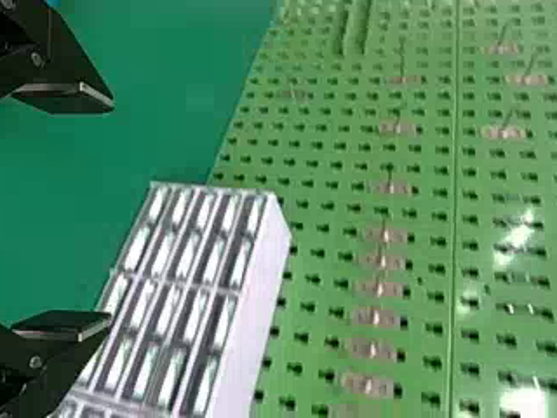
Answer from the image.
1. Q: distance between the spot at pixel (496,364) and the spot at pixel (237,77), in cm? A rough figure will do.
approx 78 cm
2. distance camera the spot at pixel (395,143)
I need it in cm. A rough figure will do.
I'd estimate 76 cm.
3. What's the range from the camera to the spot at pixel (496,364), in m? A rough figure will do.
About 0.52 m from the camera.
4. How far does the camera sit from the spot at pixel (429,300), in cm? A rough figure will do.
Approximately 59 cm.
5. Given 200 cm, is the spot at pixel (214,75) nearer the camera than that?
yes
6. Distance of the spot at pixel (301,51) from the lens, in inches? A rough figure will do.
It's roughly 39 in from the lens.
